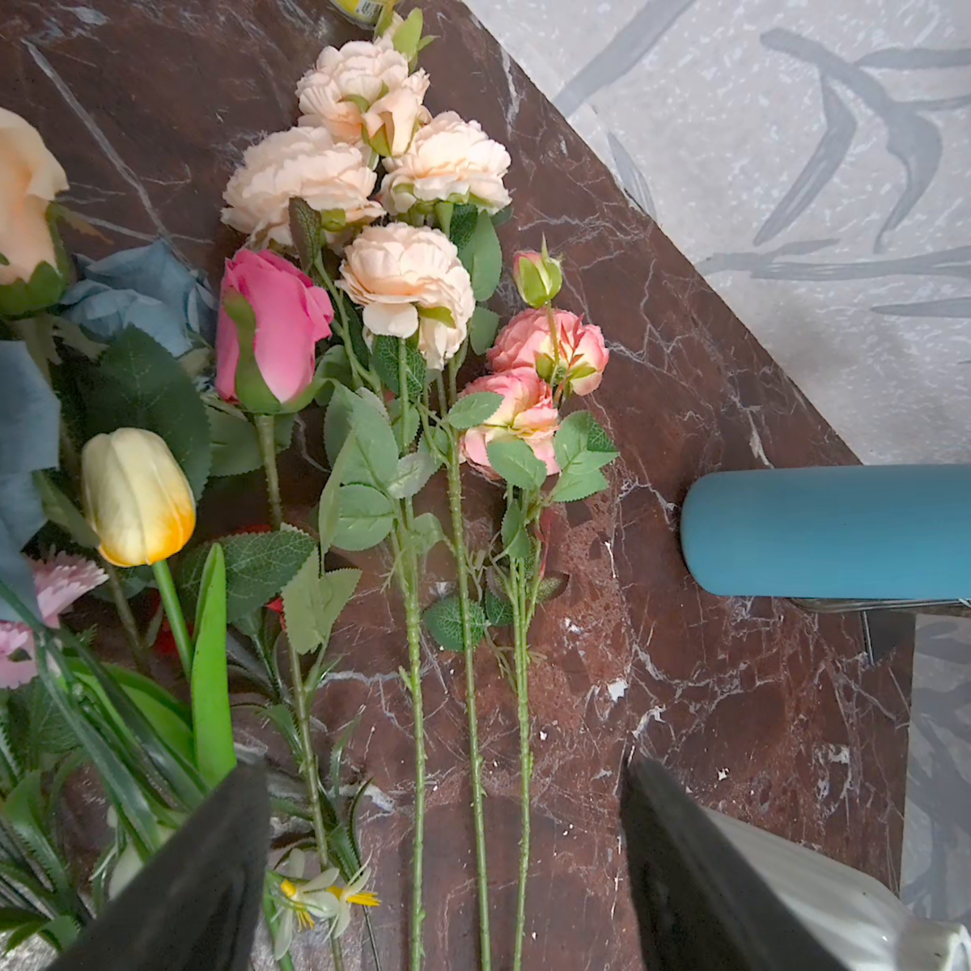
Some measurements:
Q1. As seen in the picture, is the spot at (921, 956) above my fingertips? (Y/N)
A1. N.

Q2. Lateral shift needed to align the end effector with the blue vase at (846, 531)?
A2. Right 10.5 inches.

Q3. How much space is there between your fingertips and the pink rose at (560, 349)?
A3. Approx. 11.1 inches.

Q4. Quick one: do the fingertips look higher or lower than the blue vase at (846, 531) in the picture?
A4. Lower.

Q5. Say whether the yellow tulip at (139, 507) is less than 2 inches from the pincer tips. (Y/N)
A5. N.

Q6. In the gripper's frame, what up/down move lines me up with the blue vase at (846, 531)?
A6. Down 4.0 inches.

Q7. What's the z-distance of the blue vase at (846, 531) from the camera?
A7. Approx. 14.3 inches.

